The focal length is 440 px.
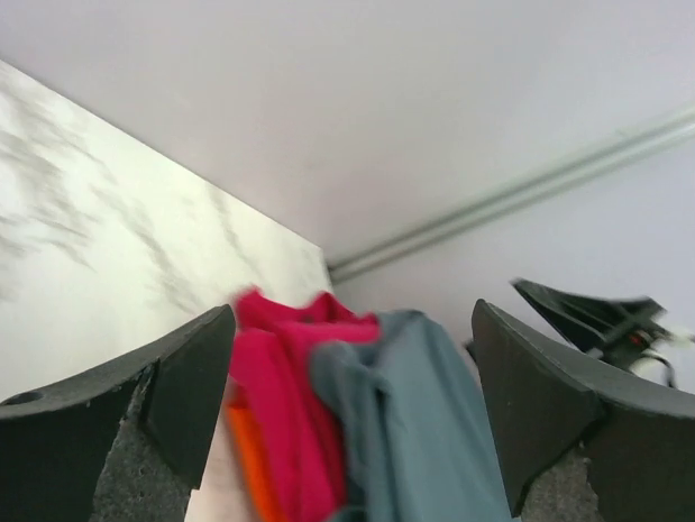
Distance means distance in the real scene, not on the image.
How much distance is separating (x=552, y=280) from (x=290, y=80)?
0.375 meters

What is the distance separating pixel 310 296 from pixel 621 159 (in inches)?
15.16

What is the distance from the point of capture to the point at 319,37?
27.3 centimetres

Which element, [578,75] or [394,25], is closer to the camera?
[394,25]

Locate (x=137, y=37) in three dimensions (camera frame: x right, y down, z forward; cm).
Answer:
(-11.5, -12.3, 24.2)

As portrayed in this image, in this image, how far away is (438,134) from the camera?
40.0cm

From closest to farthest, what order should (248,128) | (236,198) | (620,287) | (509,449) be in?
(509,449), (248,128), (236,198), (620,287)

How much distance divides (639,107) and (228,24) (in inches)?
16.80

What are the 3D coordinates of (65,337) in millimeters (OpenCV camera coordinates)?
(-128, 35, 201)

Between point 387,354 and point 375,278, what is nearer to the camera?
point 387,354

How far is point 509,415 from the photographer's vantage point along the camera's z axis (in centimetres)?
11.3

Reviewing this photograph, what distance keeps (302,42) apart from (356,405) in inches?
8.61

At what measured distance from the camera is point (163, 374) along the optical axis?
3.78 inches

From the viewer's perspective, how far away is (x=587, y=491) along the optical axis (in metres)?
0.074

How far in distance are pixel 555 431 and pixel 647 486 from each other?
27 millimetres

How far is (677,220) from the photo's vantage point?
46.5 cm

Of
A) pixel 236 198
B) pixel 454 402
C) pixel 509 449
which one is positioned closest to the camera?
pixel 509 449

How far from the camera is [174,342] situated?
0.356 ft

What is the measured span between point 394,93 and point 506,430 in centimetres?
28.1

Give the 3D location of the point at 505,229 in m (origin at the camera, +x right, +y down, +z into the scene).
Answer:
(0.194, -0.039, 0.535)

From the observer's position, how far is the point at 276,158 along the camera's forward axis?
0.370 meters

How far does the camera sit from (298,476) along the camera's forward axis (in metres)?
0.234

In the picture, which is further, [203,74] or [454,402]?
[454,402]
